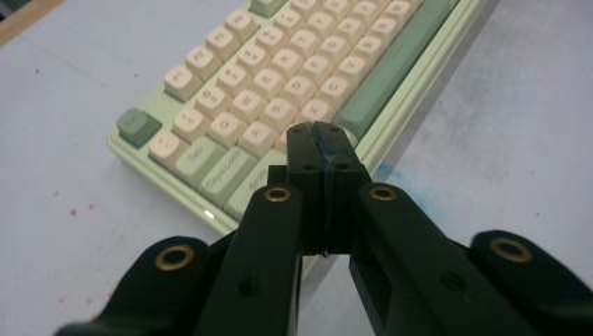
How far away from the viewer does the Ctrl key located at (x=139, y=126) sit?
17.0 cm.
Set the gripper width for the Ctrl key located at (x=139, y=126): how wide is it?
2.0 cm.
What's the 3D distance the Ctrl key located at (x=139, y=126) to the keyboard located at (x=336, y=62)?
12.0 cm.
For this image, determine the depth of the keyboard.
18.3 cm.
